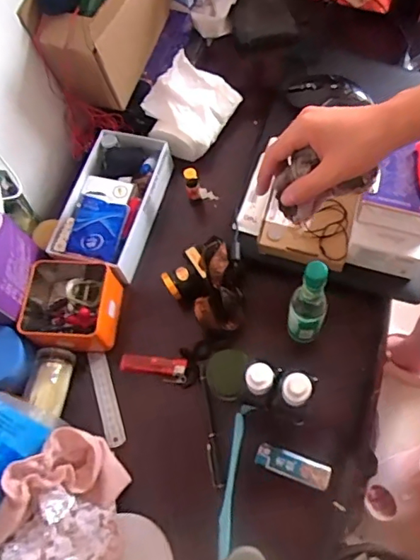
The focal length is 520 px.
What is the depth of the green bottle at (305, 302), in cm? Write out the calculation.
Edge pixels: (314, 260), (303, 343)
True span ~ 8.8 cm
Span in the image = sqrt((314 - 303)**2 + (343 - 260)**2) = 84 px
Distance from the camera = focal length * true span / span in the image = 520 * 8.8 / 84 = 54.5 cm
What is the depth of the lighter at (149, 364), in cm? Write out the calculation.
Edge pixels: (119, 362), (187, 368)
True span ~ 7.9 cm
Span in the image = sqrt((187 - 119)**2 + (368 - 362)**2) = 68 px
Distance from the camera = focal length * true span / span in the image = 520 * 7.9 / 68 = 60.4 cm
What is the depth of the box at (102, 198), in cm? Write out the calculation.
Edge pixels: (138, 136), (91, 259)
True span ~ 17.1 cm
Span in the image = sqrt((138 - 91)**2 + (259 - 136)**2) = 132 px
Distance from the camera = focal length * true span / span in the image = 520 * 17.1 / 132 = 67.4 cm
